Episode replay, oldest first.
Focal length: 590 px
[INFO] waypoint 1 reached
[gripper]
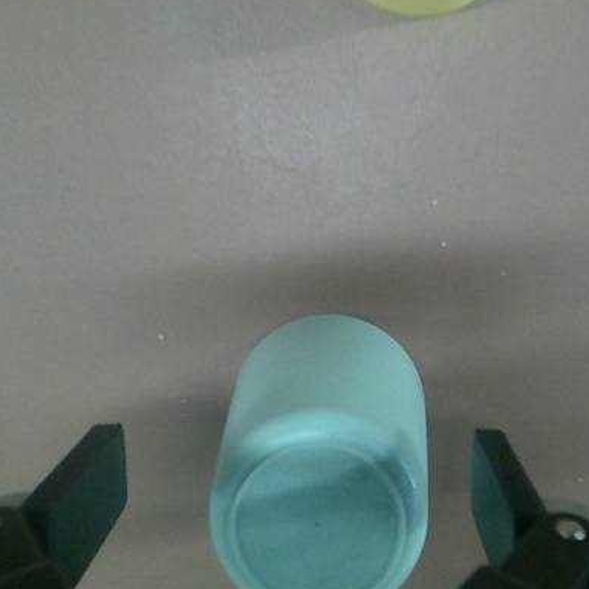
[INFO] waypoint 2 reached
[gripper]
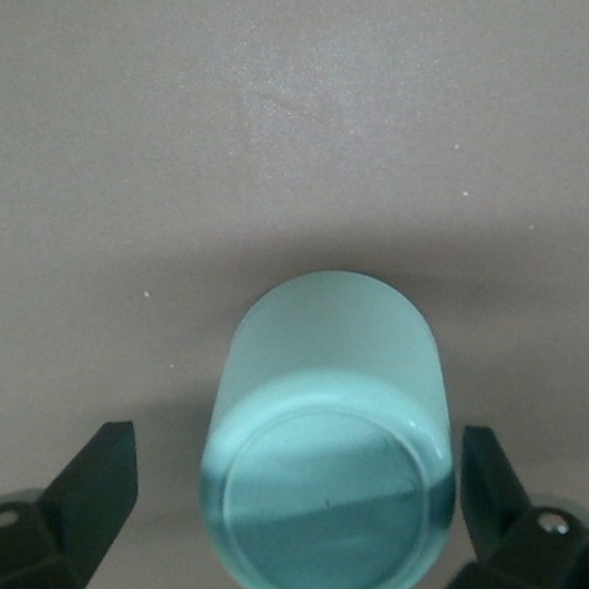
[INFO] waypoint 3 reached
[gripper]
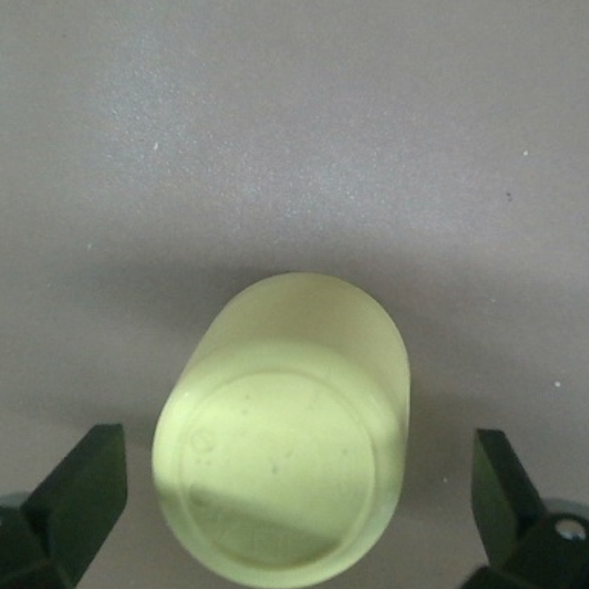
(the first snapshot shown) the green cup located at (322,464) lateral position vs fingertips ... right: 0.5 centimetres
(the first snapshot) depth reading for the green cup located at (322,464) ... 14.4 centimetres
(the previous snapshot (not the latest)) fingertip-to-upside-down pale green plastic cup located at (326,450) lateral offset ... right: 0.7 centimetres
